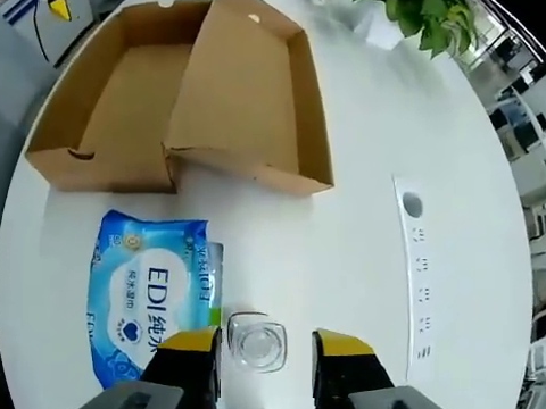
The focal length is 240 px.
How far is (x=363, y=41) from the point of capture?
45.7cm

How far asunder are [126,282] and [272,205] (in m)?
0.165

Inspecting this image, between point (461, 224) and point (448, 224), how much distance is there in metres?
0.044

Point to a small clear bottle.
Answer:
(257, 342)

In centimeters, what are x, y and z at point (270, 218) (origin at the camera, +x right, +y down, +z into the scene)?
(-0.3, 1.5, 25.3)

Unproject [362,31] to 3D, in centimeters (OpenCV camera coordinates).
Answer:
(21.9, -42.7, 44.7)

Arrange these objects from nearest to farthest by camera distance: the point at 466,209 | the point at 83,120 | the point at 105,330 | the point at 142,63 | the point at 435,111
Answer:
the point at 105,330 → the point at 83,120 → the point at 142,63 → the point at 466,209 → the point at 435,111

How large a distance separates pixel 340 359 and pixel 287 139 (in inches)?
9.52

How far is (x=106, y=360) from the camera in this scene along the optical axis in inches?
5.35

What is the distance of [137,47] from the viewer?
303 millimetres

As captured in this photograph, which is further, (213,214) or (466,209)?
(466,209)

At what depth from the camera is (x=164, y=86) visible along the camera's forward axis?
281 millimetres

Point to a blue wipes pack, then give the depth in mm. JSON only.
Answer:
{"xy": [150, 294], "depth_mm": 171}

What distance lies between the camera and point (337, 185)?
0.286 metres

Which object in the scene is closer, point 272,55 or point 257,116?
point 257,116

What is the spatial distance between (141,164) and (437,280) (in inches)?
15.25

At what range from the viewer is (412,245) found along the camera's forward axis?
28.4cm

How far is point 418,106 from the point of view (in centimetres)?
40.7

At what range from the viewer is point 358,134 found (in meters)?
0.326
